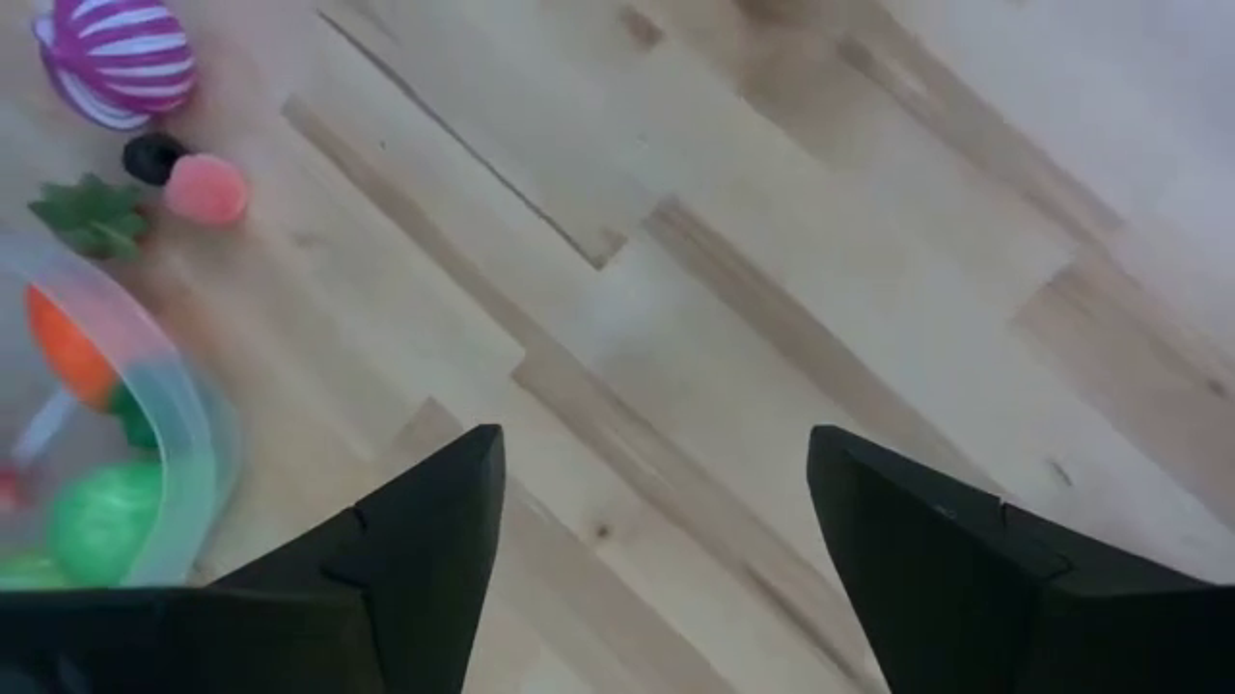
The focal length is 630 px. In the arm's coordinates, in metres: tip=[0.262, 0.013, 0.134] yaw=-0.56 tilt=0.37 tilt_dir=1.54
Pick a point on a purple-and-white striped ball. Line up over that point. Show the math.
Purple-and-white striped ball: pixel (112, 41)
Where the gripper would land: (713, 376)
Error right in the image ≈ -0.227 m
Error up in the image ≈ 0.129 m
Image right, in the arm's axes = (cos(yaw), sin(yaw)) = (cos(-0.56), sin(-0.56)) = (0.847, -0.531)
Image up, in the arm's axes = (-sin(yaw), cos(yaw)) = (0.531, 0.847)
Move = error right × image right + error up × image up = -0.227 × (0.847, -0.531) + 0.129 × (0.531, 0.847) = (-0.124, 0.230) m
New position = tip + move = (0.262, 0.013) + (-0.124, 0.230) = (0.138, 0.243) m
Distance to move = √((-0.124)² + 0.230²) = 0.261 m
Lined up already (within 0.02 m)? 0.261 ≥ 0.02, so no
